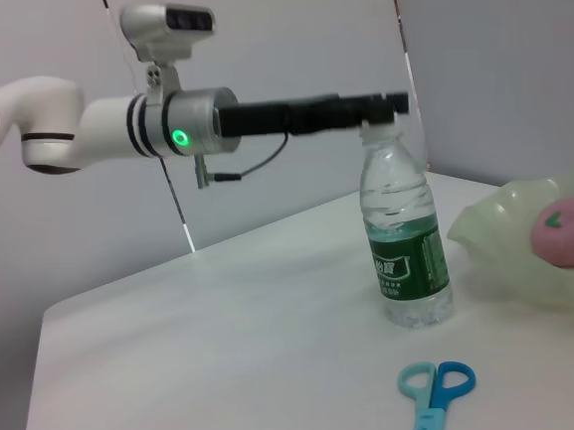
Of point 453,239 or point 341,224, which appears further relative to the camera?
point 341,224

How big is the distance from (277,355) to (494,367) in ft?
0.62

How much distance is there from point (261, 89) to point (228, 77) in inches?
1.99

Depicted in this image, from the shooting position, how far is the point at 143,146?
0.54 metres

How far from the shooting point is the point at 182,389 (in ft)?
1.71

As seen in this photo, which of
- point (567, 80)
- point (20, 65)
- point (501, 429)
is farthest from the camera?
point (20, 65)

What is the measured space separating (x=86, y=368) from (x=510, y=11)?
595 millimetres

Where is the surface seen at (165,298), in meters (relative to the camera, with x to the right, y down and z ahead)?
(-0.149, 0.103, 0.744)

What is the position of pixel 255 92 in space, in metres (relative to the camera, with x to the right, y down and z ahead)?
(-0.046, -0.178, 0.880)

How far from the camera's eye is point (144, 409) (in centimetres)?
50.6

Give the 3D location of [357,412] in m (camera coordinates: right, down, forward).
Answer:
(0.050, 0.139, 0.421)

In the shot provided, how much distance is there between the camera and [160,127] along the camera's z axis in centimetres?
52.6

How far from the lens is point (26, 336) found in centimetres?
86.1

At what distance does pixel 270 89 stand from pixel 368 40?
0.555 ft

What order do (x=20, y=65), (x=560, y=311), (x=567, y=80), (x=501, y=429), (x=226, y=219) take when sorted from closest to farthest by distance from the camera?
(x=501, y=429), (x=560, y=311), (x=567, y=80), (x=20, y=65), (x=226, y=219)

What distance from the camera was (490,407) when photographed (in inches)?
15.27

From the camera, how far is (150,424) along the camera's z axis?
483 mm

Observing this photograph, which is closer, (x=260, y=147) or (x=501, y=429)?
(x=501, y=429)

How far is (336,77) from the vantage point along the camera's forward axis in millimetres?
909

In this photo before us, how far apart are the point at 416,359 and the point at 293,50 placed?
0.55 metres

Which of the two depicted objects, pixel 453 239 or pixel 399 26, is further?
pixel 399 26

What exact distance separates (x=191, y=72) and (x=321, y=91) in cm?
19.5

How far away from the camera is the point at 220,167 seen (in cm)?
89.3
